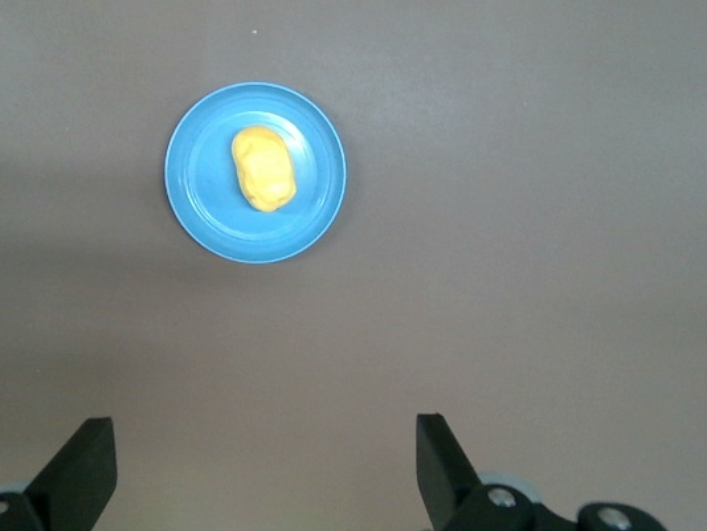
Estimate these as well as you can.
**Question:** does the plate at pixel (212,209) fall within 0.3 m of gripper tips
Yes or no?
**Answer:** no

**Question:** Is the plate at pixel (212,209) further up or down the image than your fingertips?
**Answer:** up

